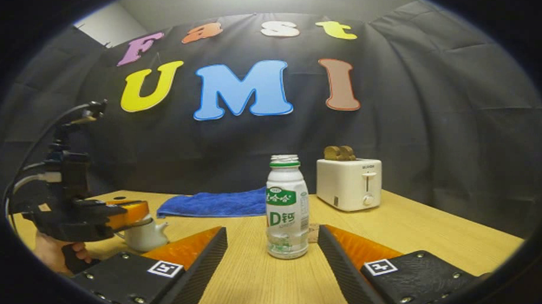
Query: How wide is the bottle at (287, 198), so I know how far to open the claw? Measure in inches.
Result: My estimate is 2 inches.
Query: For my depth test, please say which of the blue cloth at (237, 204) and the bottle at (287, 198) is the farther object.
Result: The more distant is the blue cloth.
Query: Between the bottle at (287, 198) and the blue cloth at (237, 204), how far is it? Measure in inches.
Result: I get 11 inches.
